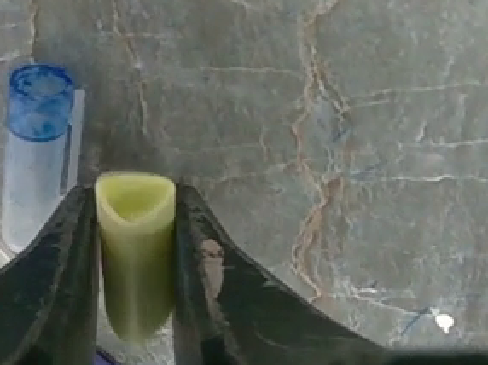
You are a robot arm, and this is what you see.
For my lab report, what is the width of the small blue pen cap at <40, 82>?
0.5 inches
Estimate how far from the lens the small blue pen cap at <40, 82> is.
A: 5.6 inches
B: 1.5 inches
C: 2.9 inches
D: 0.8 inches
A: 5.6 inches
